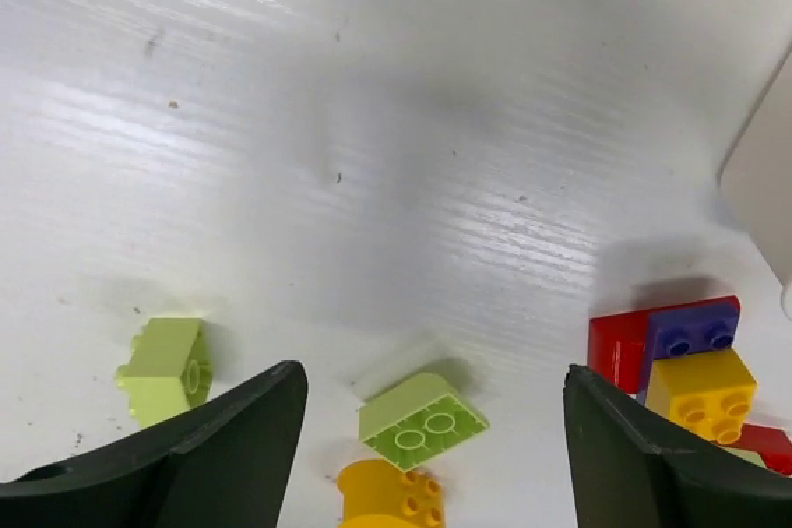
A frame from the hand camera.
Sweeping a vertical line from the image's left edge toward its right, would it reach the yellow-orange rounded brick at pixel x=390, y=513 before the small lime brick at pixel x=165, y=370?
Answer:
no
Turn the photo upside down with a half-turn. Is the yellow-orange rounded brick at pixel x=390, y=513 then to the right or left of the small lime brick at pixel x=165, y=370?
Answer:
left
